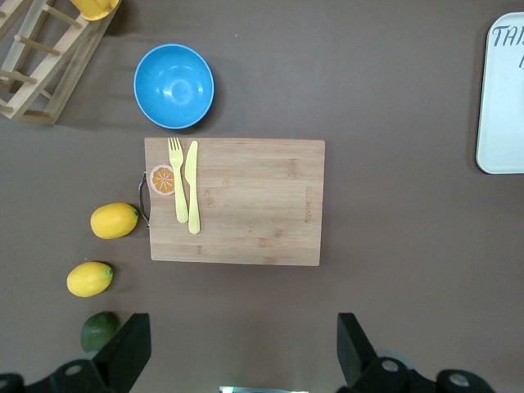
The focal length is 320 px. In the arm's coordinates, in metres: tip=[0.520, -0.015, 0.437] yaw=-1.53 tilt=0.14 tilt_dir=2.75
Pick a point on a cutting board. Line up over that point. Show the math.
Cutting board: pixel (260, 186)
Where the gripper would land: (272, 183)
Gap right in the image ≈ -0.022 m
Gap up in the image ≈ -0.004 m
Image right, in the arm's axes = (cos(yaw), sin(yaw)) = (cos(-1.53), sin(-1.53)) = (0.041, -0.999)
Image up, in the arm's axes = (-sin(yaw), cos(yaw)) = (0.999, 0.041)
Move = gap right * image right + gap up * image up = -0.022 * (0.041, -0.999) + (-0.004) * (0.999, 0.041) = (-0.005, 0.022) m
Goal = tip + move = (0.520, -0.015) + (-0.005, 0.022) = (0.515, 0.007) m
Length of the move = sqrt((-0.005)^2 + 0.022^2) = 0.023 m
Already lined up (within 0.02 m)? 0.023 >= 0.02, so no
